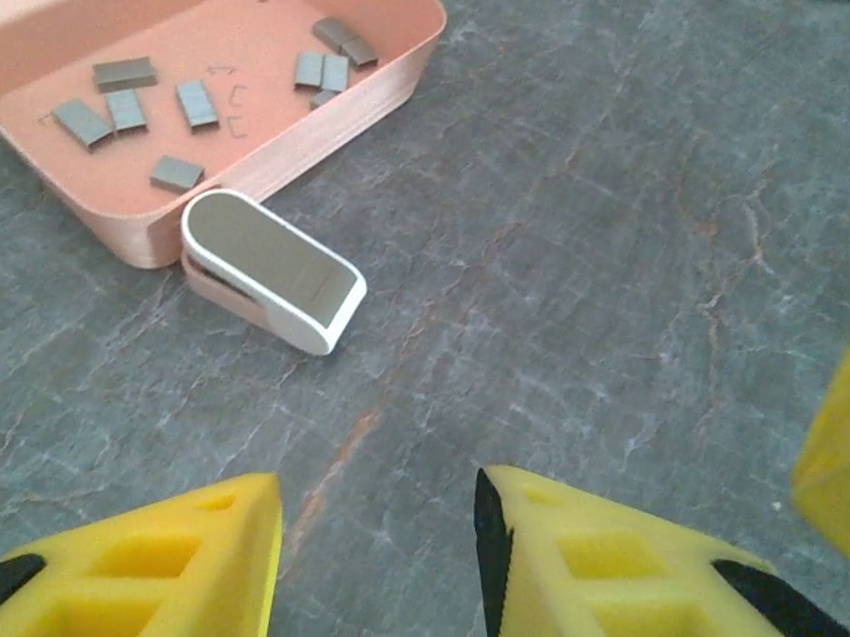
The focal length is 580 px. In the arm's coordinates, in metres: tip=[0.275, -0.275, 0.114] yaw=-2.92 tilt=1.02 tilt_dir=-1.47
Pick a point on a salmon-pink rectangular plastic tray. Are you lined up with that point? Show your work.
Salmon-pink rectangular plastic tray: at (222, 6)
Where the gripper would land, going straight down: (323, 567)
Gap right in the picture ~ -0.064 m
Gap up in the picture ~ 0.262 m
Picture right, in the arm's axes = (cos(yaw), sin(yaw)) = (cos(-2.92), sin(-2.92)) = (-0.976, -0.220)
Picture up, in the arm's axes = (-sin(yaw), cos(yaw)) = (0.220, -0.976)
Move = gap right * picture right + gap up * picture up = -0.064 * (-0.976, -0.220) + 0.262 * (0.220, -0.976) = (0.120, -0.242) m
Target = tip + move = (0.275, -0.275) + (0.120, -0.242) = (0.395, -0.517) m
Distance to move = sqrt(0.120**2 + (-0.242)**2) = 0.270 m
Lined up (within 0.02 m)? 0.270 >= 0.02, so no
